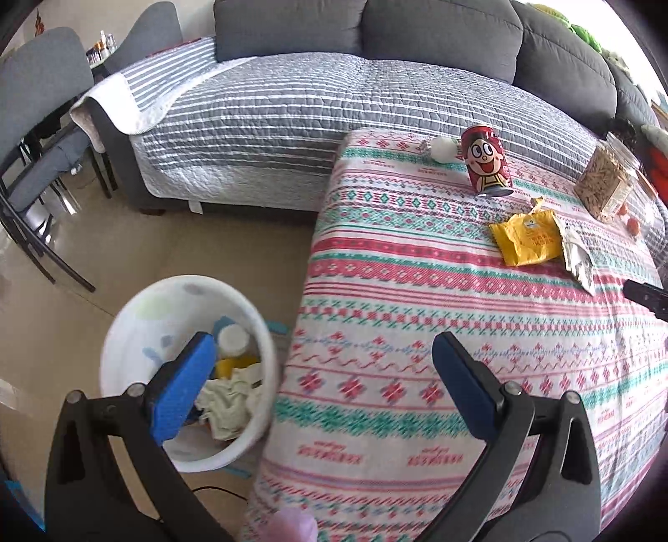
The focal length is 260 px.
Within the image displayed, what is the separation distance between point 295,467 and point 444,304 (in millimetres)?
164

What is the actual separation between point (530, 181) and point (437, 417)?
370 millimetres

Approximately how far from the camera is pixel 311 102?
15.04 inches

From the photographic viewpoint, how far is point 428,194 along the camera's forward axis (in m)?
0.270

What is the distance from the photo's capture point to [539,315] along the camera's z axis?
0.173 meters

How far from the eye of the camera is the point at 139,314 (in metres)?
0.218

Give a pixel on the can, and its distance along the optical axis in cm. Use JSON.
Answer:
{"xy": [487, 161], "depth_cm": 23.1}

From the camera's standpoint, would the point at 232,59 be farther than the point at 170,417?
Yes

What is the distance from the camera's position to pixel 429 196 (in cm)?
26.8

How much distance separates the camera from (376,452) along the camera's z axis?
128 mm

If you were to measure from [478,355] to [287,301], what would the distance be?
1.471ft

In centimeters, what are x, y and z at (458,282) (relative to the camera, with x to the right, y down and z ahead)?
(11.7, 1.7, 20.2)

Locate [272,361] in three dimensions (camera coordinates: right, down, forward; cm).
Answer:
(-4.0, 7.6, 18.6)

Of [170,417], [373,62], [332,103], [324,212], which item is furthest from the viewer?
[373,62]

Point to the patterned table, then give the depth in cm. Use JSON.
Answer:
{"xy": [418, 325], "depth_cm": 18.1}

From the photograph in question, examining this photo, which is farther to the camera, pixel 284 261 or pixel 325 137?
pixel 284 261

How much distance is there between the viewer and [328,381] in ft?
0.526

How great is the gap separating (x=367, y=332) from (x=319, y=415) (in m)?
0.069

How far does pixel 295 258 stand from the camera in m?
0.631

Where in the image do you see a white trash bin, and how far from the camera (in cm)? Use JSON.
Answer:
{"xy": [125, 334], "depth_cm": 20.5}
